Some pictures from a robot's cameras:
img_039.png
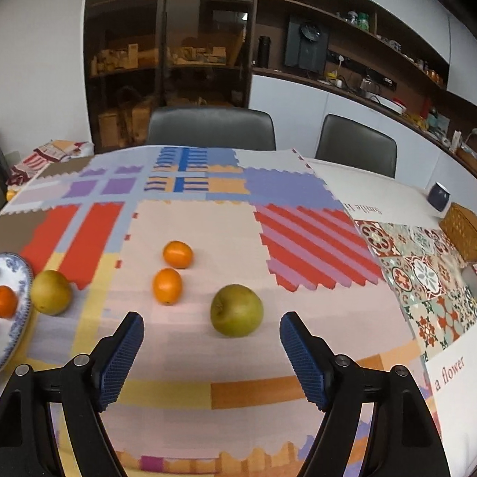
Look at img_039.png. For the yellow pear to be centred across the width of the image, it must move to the right.
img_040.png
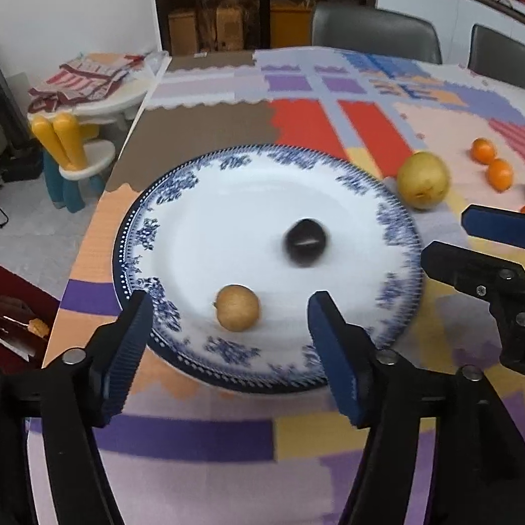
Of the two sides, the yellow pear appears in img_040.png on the right.
